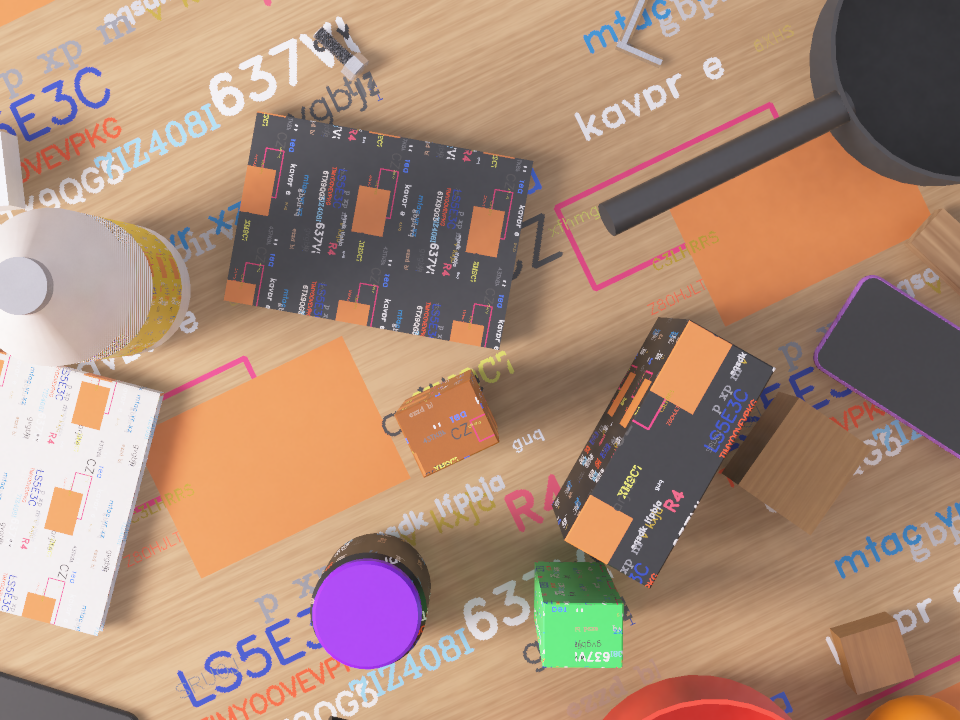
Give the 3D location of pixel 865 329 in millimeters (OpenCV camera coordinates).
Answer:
(257, -20, 1333)

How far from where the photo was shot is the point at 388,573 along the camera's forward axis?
1.216 meters

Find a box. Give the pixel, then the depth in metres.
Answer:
(447, 423), 1.159 metres

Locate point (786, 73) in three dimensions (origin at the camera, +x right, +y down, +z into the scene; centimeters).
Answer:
(20.5, -19.1, 133.6)

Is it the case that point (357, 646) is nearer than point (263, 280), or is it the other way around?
point (357, 646)

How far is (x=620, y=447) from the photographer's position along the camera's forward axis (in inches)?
44.90

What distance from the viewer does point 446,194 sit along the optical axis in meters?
1.316

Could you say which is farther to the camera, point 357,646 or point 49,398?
point 49,398

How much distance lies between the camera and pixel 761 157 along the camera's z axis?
1234 millimetres

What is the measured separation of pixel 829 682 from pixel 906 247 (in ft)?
0.974

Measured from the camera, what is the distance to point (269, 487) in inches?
52.91

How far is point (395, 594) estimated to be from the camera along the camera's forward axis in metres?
1.217

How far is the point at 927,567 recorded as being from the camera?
134.6 cm

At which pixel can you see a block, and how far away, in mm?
[872,652], 1308 mm

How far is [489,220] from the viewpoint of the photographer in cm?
131.6

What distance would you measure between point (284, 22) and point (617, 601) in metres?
0.454

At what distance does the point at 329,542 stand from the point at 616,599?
0.249 meters

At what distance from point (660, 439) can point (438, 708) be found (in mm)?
310
